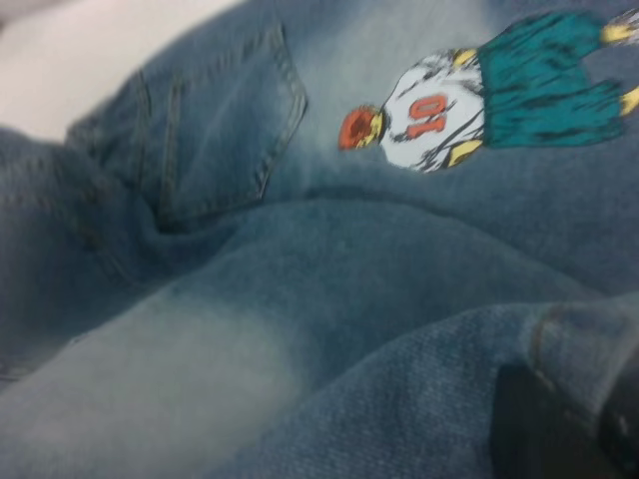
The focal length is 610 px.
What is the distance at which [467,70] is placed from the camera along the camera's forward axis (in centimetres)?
29.9

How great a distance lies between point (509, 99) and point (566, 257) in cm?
8.5

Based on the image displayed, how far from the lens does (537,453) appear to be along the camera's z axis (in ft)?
0.30

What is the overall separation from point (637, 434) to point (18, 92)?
0.82 m

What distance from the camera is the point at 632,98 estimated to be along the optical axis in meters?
0.25

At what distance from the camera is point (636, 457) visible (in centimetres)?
10.2

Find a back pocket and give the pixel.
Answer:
(220,131)

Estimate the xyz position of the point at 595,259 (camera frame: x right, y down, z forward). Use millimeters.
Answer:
(106, 6, 231)

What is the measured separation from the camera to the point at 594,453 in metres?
0.09

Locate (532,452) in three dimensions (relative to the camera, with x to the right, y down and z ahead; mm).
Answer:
(33, 32, 93)

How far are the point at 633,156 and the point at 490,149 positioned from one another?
6.1 centimetres

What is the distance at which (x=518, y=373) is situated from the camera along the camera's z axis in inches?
4.72

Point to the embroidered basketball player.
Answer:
[469, 100]

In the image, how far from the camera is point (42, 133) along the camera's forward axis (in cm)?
68.8

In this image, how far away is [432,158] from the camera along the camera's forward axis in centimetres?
29.8
